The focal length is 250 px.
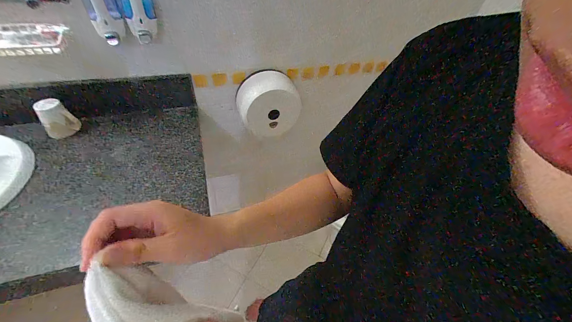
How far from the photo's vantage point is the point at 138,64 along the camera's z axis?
30.95 inches

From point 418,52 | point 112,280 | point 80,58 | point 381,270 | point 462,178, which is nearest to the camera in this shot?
point 112,280

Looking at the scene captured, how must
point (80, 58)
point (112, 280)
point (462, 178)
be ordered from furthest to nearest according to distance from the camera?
point (80, 58) > point (462, 178) > point (112, 280)

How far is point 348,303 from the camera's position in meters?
0.348

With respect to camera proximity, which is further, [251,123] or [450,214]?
[251,123]

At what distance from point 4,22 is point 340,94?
104.5 centimetres

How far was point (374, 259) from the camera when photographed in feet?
1.174

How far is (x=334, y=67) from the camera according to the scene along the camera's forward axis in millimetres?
978

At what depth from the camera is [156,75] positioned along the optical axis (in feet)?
2.757

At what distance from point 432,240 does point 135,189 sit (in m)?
0.705

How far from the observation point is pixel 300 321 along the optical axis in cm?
34.5

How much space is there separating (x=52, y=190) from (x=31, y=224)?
0.343ft

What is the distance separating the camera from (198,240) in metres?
0.282

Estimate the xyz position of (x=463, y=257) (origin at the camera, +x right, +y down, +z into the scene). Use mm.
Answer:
(220, 120, 307)

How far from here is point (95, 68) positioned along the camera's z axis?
2.447ft

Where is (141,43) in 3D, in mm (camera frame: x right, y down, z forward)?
(-424, -344, 725)

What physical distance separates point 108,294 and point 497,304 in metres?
0.393

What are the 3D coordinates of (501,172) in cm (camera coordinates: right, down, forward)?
(25.3, 1.4, 28.9)

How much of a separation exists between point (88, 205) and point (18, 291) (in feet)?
0.694

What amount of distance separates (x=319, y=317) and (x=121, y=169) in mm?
671

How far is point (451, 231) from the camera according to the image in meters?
0.319

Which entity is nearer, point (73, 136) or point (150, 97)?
point (73, 136)

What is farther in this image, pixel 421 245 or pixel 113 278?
pixel 421 245
